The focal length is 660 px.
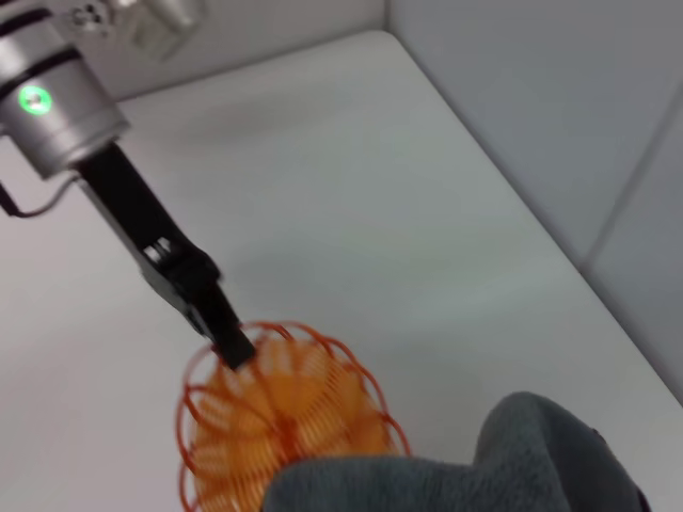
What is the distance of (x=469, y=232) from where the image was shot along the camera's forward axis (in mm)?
580

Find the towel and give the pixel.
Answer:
[512, 459]

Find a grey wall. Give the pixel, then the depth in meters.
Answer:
(533, 107), 0.565 meters

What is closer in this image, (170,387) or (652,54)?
(652,54)

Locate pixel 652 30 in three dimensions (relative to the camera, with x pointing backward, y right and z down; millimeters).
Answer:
(-423, 208, -139)

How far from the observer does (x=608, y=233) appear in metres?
0.539

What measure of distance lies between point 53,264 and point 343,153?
10.68 inches

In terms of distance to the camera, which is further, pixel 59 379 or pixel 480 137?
pixel 480 137

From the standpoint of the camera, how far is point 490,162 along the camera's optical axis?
61.9 cm

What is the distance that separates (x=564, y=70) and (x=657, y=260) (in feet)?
0.527

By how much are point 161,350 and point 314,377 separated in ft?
0.615

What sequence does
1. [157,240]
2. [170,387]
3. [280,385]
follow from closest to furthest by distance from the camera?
[157,240]
[280,385]
[170,387]

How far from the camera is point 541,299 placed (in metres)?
0.552

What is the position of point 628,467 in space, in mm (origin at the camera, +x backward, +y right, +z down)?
(-499, 227, 163)

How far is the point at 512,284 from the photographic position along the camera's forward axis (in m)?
0.558

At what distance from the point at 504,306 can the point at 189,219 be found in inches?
11.07

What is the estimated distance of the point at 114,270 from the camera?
55.9 cm

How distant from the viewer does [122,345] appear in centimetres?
53.5

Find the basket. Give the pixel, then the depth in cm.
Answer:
(278, 416), 38.9 cm

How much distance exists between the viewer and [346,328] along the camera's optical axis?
0.545 meters
